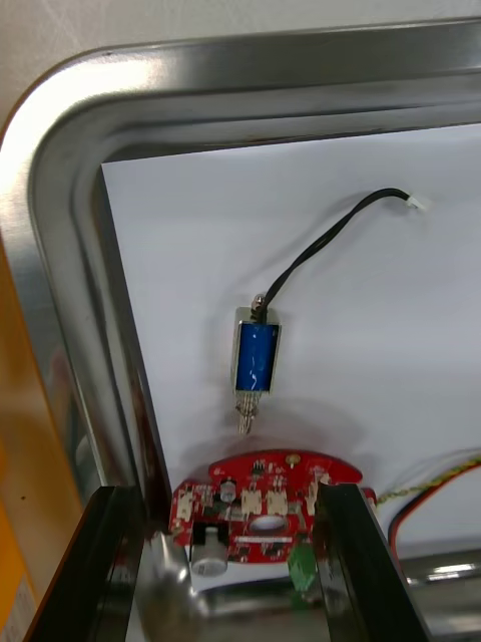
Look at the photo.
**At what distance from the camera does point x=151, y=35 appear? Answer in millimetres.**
I'd say 117 millimetres.

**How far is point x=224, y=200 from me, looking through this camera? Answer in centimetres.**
Maybe 13.3 centimetres.

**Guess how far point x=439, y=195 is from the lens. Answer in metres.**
Roughly 0.139 metres.

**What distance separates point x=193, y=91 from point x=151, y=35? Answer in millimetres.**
Around 39 millimetres.

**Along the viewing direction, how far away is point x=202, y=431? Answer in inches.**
6.6 inches.

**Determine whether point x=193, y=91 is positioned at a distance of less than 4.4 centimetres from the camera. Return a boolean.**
false

